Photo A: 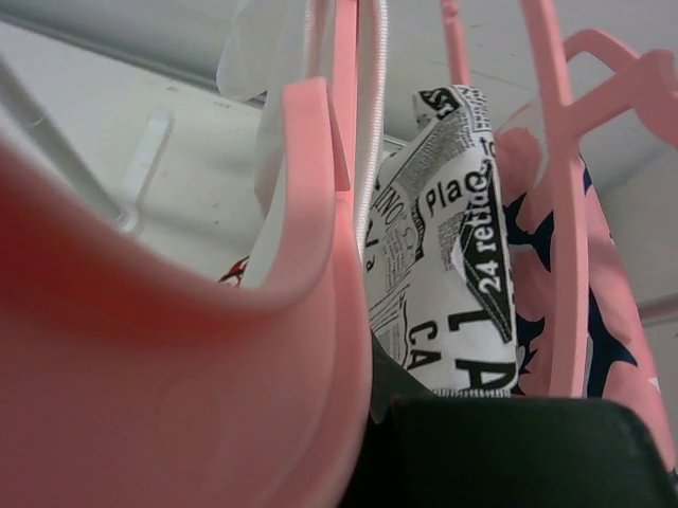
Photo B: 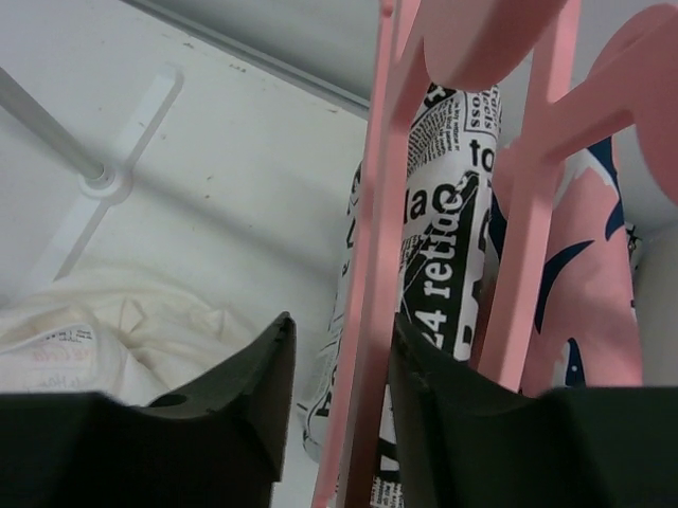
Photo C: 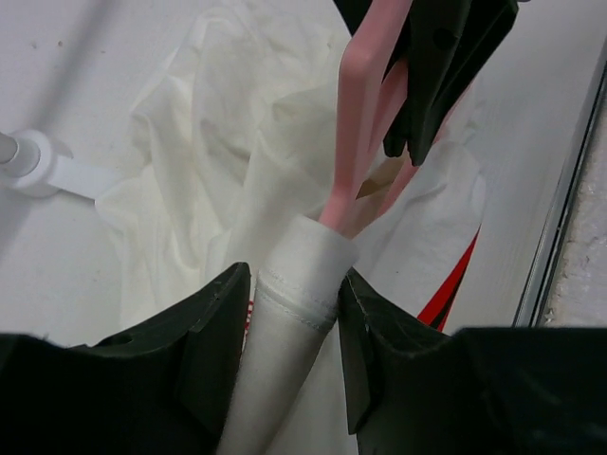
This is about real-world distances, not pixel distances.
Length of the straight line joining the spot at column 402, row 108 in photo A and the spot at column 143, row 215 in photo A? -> Best guess: 16.9 inches.
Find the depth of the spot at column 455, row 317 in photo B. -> 8.0 inches from the camera.
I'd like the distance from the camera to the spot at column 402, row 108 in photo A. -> I'd say 26.5 inches.
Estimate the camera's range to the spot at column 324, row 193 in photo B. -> The camera is 22.4 inches from the spot at column 324, row 193 in photo B.
